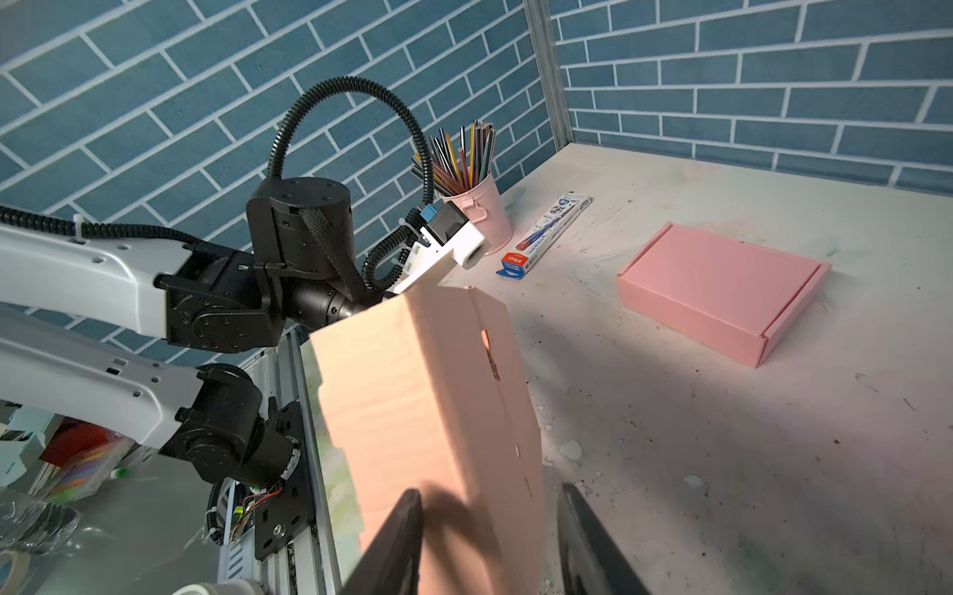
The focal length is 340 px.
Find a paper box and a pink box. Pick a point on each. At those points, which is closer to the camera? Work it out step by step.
Paper box: at (422, 391), depth ~ 9.4 cm
Pink box: at (726, 290), depth ~ 32.9 cm
Depths: 9.4 < 32.9
Answer: paper box
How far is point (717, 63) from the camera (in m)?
0.482
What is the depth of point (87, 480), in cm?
55.2
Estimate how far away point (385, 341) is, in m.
0.096
